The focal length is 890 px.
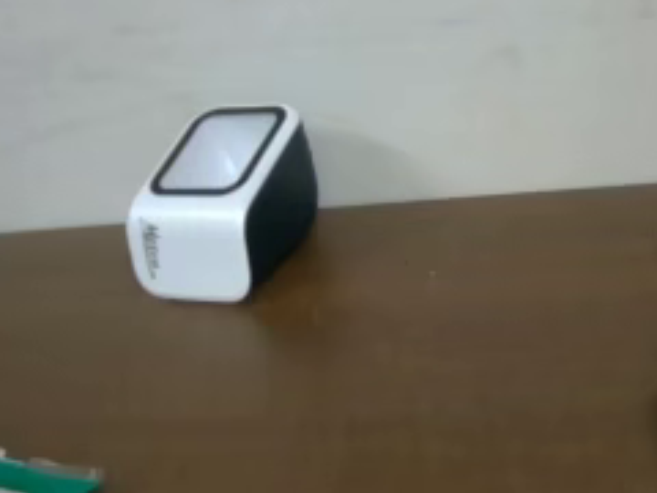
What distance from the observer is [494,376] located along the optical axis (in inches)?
16.98

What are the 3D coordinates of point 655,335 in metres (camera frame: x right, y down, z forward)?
(0.166, 0.045, 0.432)

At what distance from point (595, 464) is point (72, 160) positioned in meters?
0.501

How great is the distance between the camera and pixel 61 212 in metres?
0.746

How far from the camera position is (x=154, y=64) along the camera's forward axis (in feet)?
2.184

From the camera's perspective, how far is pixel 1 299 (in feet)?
2.114

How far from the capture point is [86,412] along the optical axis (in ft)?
1.597

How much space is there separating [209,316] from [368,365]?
130 millimetres

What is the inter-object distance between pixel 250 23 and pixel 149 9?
2.90 inches

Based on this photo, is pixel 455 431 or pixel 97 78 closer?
pixel 455 431

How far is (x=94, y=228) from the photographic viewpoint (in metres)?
0.738

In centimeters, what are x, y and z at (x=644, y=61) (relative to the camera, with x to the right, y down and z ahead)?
(20.8, -12.2, 56.8)

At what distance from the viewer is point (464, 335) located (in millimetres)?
472

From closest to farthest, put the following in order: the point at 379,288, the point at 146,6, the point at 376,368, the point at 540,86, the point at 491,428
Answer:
the point at 491,428, the point at 376,368, the point at 379,288, the point at 540,86, the point at 146,6

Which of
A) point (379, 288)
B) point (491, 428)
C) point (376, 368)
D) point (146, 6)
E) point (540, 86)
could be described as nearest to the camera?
point (491, 428)

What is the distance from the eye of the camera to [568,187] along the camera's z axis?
618mm

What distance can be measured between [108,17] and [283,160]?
0.602 feet

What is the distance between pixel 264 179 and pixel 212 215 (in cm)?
4.0

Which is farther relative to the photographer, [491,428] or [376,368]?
[376,368]

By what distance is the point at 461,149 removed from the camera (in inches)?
24.71

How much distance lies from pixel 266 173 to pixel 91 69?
7.79 inches

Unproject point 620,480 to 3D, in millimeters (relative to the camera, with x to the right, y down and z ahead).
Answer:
(119, 95, 345)

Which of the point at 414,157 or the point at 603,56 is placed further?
the point at 414,157
